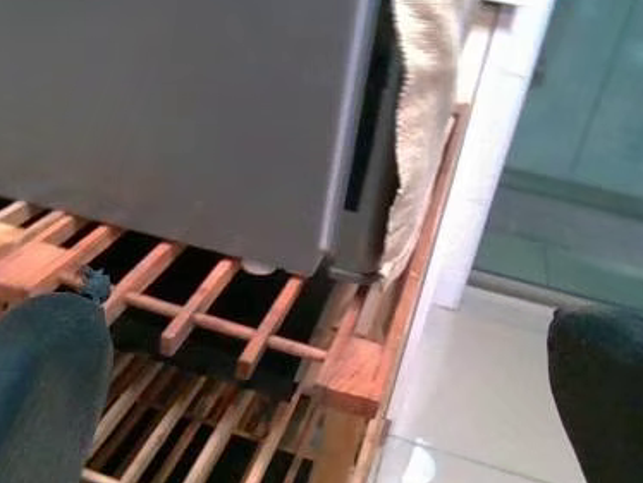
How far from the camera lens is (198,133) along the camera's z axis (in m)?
0.445

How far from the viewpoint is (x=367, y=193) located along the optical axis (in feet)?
1.412

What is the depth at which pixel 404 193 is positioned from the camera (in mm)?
428

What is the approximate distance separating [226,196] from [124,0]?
0.445 feet

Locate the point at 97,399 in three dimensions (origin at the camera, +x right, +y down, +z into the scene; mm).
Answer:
(-30, 21, 91)

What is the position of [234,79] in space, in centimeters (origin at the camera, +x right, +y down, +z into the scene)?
(-5.2, -9.7, 42.2)

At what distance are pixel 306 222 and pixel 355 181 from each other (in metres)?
0.044

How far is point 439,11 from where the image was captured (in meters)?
0.391

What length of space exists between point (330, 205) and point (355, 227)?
0.069 ft

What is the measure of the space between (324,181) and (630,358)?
0.356 m

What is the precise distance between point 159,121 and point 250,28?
0.089 metres

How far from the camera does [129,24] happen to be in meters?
0.419

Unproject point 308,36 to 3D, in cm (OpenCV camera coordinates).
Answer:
(-0.7, -11.5, 39.7)

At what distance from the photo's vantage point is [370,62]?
396 mm

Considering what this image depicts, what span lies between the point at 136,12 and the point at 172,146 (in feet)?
0.282

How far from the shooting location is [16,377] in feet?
0.226

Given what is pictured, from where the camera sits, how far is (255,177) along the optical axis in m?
0.450

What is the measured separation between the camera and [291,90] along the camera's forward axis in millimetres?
415
